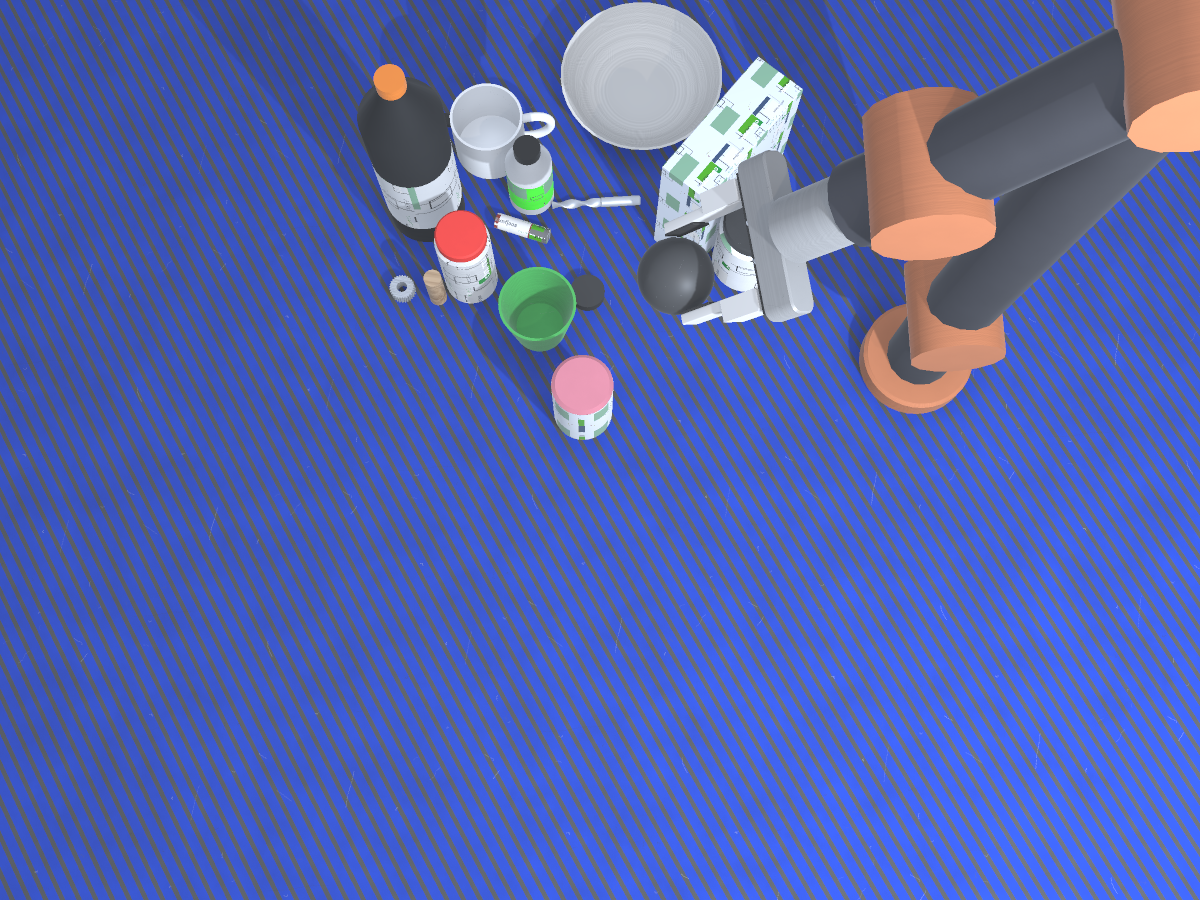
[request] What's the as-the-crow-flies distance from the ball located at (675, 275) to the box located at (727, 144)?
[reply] Estimated: 24cm.
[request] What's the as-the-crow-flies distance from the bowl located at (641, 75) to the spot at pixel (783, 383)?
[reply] Estimated: 42cm.
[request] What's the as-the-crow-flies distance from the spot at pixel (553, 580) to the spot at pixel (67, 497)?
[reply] Estimated: 55cm.
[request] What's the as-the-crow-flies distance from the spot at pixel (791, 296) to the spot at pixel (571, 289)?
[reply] Estimated: 41cm.
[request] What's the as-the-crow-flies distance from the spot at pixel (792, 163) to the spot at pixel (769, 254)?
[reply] Estimated: 50cm.
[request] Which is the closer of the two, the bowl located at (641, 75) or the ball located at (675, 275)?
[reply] Looks like the ball.
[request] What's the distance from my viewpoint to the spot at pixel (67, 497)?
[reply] 152cm from the camera.
